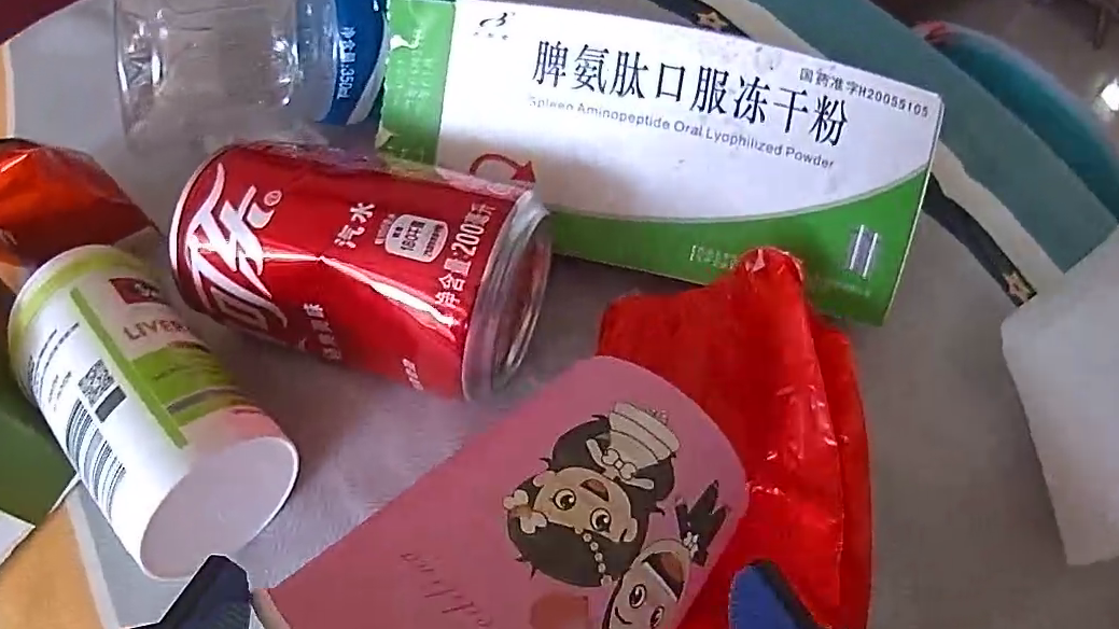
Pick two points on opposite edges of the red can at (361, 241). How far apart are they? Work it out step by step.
Real size ≈ 5.3 cm
Endpoints: (335, 361), (380, 158)
Size in the image = √((380 - 335)² + (361 - 158)²) = 208 px
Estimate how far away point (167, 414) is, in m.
0.14
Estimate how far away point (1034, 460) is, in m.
0.16
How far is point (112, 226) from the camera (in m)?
0.20
